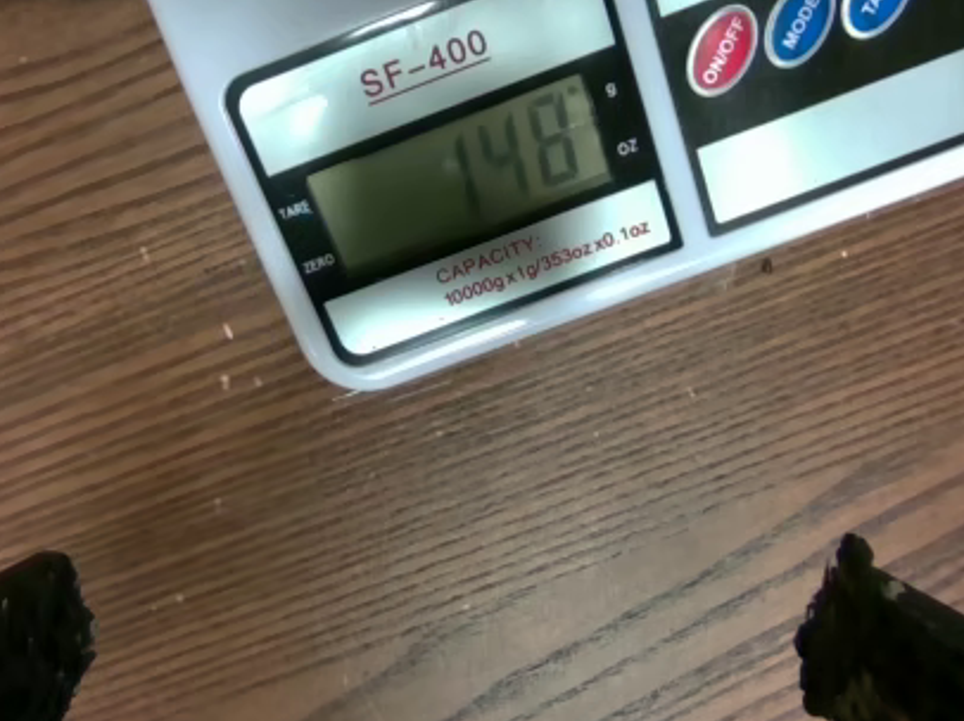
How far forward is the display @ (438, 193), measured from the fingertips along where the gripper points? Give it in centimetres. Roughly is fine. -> Approx. 6 cm
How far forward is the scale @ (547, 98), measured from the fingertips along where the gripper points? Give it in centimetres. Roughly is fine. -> Approx. 7 cm
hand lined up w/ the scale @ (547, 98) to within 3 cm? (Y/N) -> N
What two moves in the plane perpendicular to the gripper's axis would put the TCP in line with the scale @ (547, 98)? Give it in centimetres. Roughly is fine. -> 2 cm right / 5 cm up
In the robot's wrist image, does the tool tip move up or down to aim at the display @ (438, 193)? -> Up
